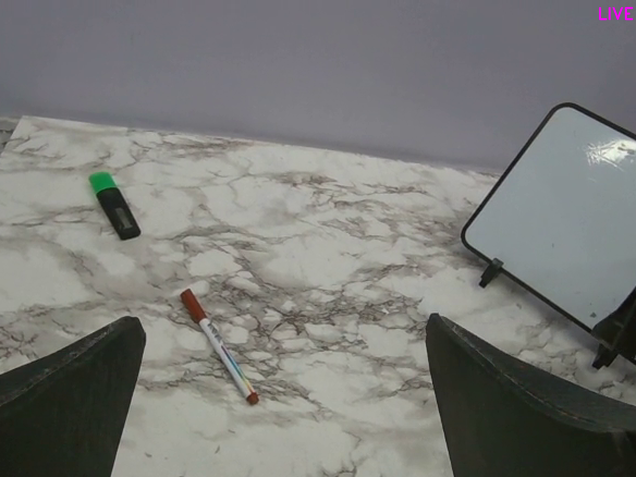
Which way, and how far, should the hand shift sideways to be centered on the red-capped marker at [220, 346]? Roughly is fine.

73 mm to the left, more or less.

